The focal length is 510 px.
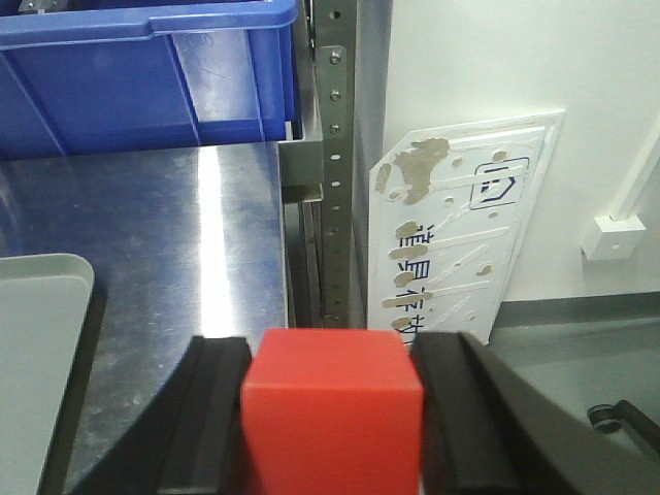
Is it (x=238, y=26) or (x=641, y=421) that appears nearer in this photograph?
(x=238, y=26)

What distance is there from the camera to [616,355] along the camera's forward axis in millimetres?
1200

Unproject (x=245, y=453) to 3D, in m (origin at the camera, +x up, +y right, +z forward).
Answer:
(-0.040, -0.015, 0.090)

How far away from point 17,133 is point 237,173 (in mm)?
208

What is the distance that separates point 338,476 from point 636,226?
3.466 feet

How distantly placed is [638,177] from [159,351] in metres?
0.877

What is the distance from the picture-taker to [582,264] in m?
1.090

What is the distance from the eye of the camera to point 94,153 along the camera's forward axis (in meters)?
0.512

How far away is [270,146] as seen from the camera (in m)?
0.507

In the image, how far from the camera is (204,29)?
0.414m

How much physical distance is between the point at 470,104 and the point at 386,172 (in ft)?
0.522

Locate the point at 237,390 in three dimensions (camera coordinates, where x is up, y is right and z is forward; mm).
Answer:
(-30, -17, 93)

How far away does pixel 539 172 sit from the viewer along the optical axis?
87.4 cm

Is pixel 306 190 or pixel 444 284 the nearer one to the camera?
pixel 306 190

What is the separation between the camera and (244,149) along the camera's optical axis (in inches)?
19.83

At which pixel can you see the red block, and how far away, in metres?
[332,413], 0.091 metres

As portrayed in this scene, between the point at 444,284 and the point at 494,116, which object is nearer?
the point at 494,116

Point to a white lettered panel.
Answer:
(463, 228)

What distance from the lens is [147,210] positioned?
0.444 m
